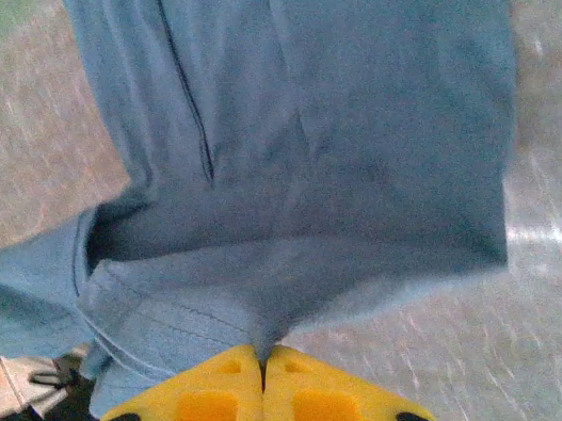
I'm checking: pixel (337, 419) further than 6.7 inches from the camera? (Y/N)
N
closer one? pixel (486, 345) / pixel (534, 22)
pixel (534, 22)
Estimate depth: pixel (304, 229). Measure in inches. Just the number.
9
